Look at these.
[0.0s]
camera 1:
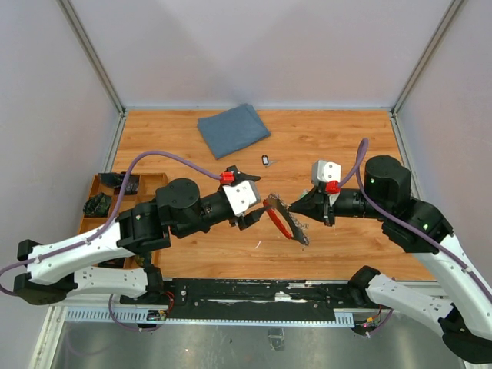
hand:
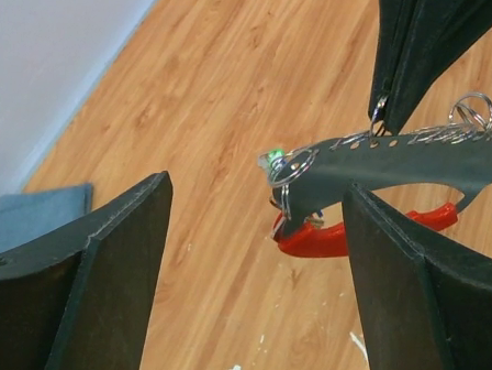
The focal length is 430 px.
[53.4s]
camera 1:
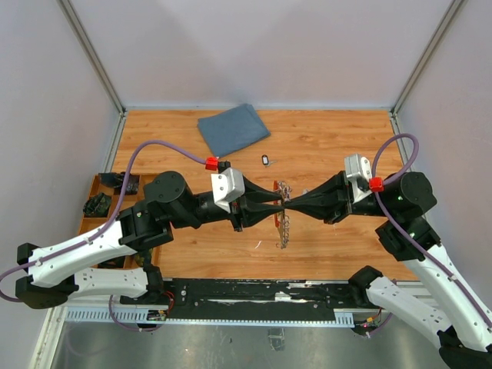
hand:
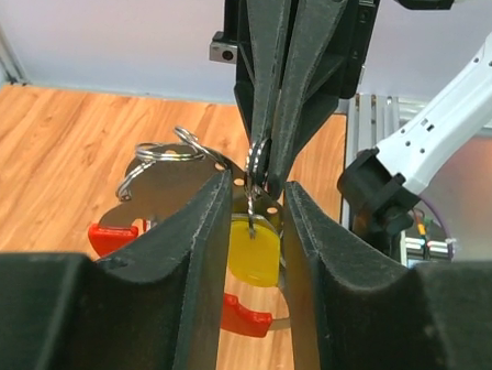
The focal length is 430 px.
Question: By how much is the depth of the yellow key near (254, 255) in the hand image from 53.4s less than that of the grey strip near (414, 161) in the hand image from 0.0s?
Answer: 0.025 meters

